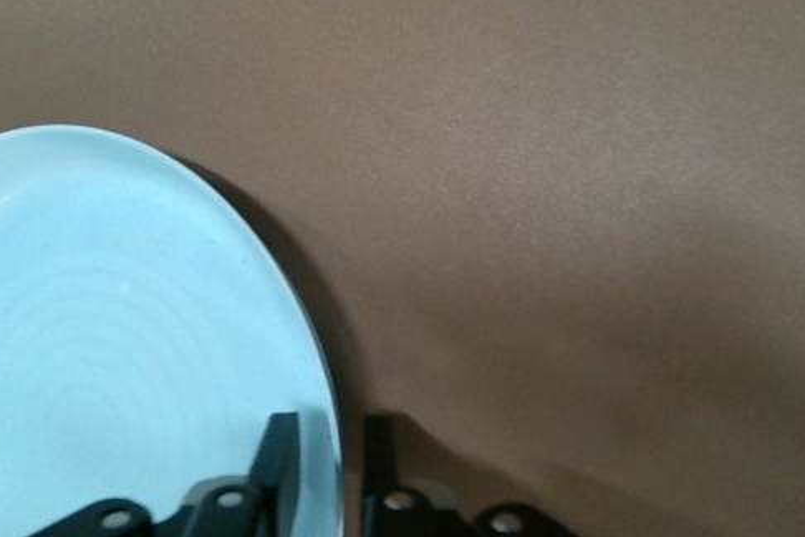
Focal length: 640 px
What left-right shift would put the TCP in line with the plate located at (73, 353)?
[A] 7.9 centimetres left
[B] 7.9 centimetres right

A

Distance the end effector must still advance to draw level with the plate located at (73, 353)?
[A] 9.6 centimetres
[B] 1.6 centimetres
[C] 5.3 centimetres
[D] 2.9 centimetres

D

